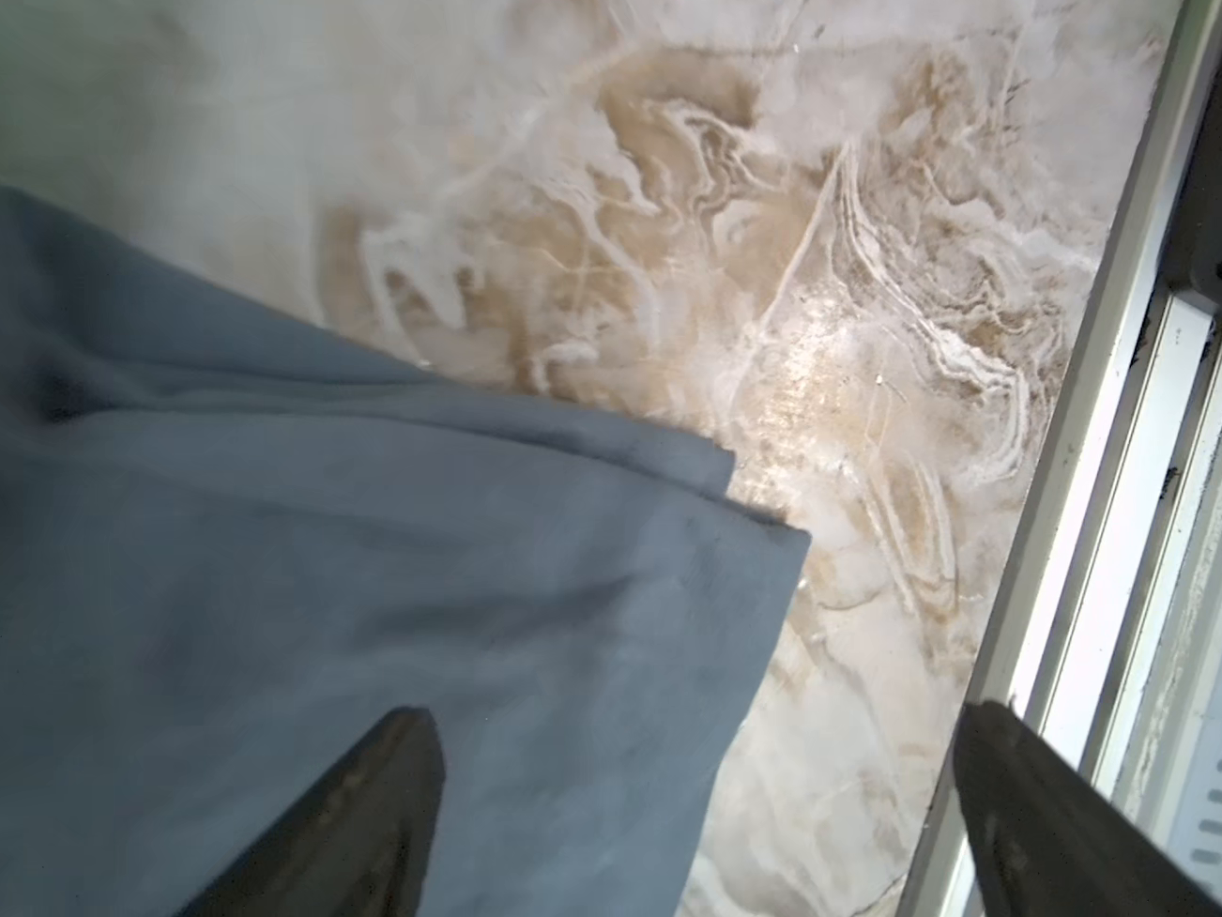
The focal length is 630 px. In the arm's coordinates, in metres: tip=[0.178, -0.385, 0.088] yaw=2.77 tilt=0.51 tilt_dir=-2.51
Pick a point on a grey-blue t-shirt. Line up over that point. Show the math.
Grey-blue t-shirt: at (253, 575)
Going straight down, the gripper lands at: (627, 574)
Gap right in the image ≈ -0.082 m
Gap up in the image ≈ 0.009 m
Image right, in the arm's axes = (cos(yaw), sin(yaw)) = (cos(2.77), sin(2.77)) = (-0.932, 0.363)
Image up, in the arm's axes = (-sin(yaw), cos(yaw)) = (-0.363, -0.932)
Move = gap right × image right + gap up × image up = -0.082 × (-0.932, 0.363) + 0.009 × (-0.363, -0.932) = (0.073, -0.038) m
New position = tip + move = (0.178, -0.385) + (0.073, -0.038) = (0.251, -0.423) m
Distance to move = √(0.073² + (-0.038)²) = 0.082 m
Lined up already (within 0.02 m)? 0.082 ≥ 0.02, so no
